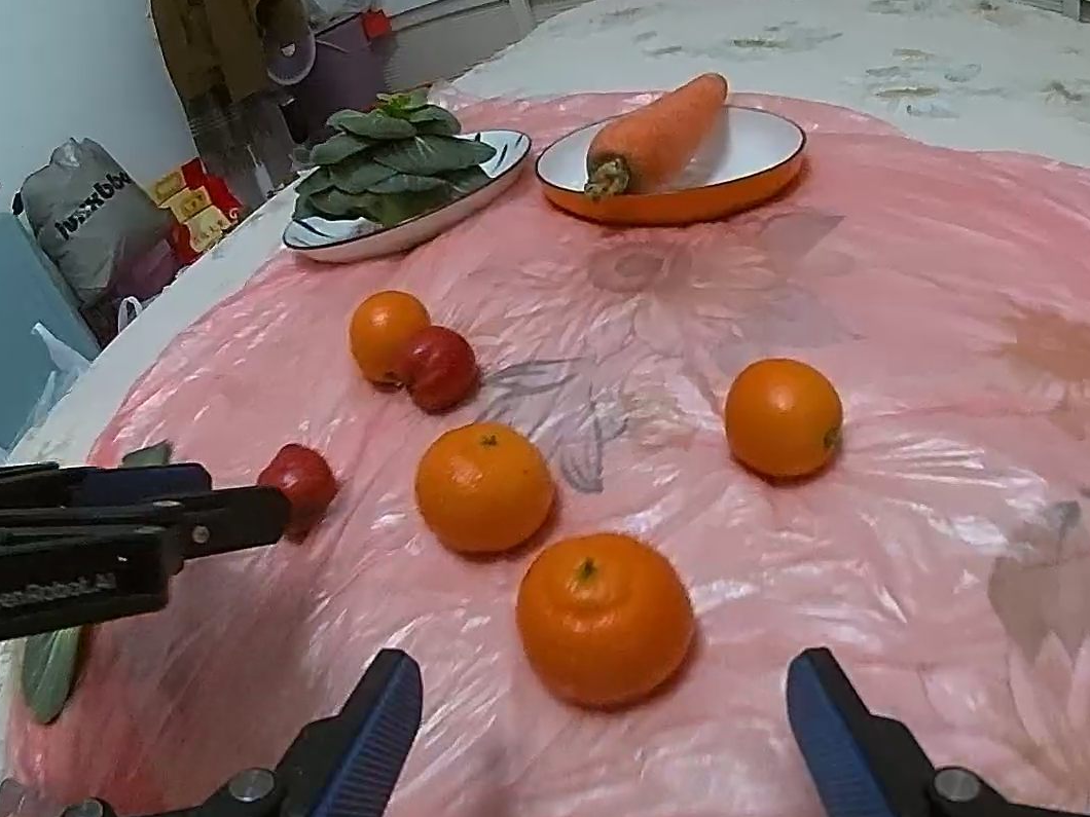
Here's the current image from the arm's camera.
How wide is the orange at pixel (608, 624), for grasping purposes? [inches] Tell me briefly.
Approximately 1.7 inches.
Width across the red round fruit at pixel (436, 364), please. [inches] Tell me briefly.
Just about 1.2 inches.
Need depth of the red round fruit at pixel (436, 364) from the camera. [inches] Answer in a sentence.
The depth is 9.4 inches.
